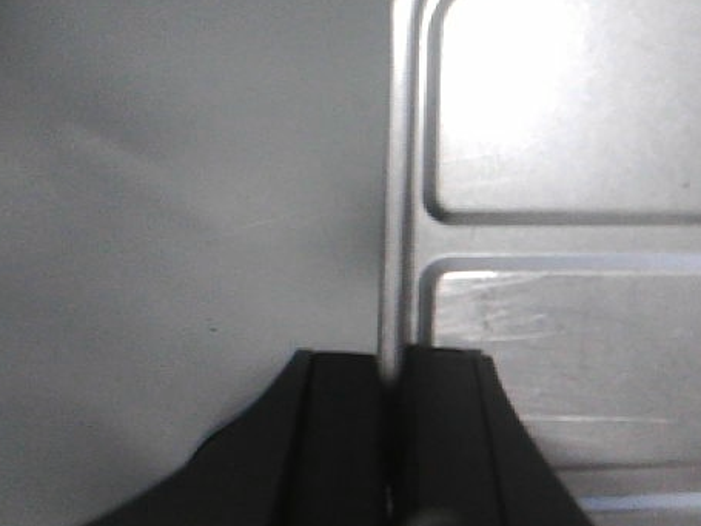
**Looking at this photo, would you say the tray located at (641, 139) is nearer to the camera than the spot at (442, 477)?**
no

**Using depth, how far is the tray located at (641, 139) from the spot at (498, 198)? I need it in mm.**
That's roughly 25 millimeters.

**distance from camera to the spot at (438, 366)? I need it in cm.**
The camera is 10.8 centimeters from the spot at (438, 366).

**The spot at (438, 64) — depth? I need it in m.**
0.126 meters.

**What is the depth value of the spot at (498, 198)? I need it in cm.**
Somewhere near 12.7 centimeters.

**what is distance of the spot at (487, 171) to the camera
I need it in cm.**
12.7 centimeters or so.

